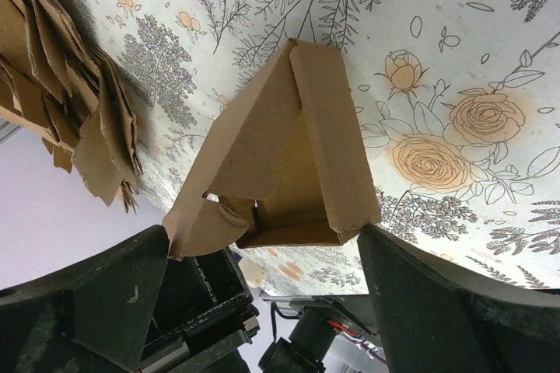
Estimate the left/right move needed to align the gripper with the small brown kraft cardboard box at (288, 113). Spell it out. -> right by one centimetre
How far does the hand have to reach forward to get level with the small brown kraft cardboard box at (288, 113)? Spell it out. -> three centimetres
